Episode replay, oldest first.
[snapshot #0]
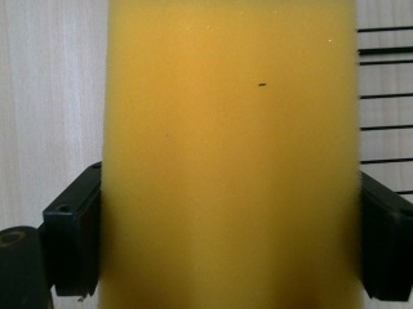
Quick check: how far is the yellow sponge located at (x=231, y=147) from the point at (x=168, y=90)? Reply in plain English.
My estimate is 1.9 cm.
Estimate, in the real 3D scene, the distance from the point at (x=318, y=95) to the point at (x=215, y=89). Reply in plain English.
approx 2.3 cm
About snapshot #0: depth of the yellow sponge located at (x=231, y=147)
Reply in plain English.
Roughly 6.2 cm.
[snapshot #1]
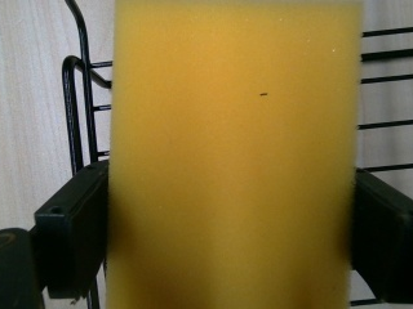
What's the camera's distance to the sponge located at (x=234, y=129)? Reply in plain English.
Roughly 6.4 cm.
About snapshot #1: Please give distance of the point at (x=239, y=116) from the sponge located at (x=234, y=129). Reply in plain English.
Around 0.3 cm.
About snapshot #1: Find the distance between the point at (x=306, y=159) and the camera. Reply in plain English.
6.6 cm or so.
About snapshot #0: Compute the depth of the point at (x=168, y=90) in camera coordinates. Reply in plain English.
Roughly 6.2 cm.
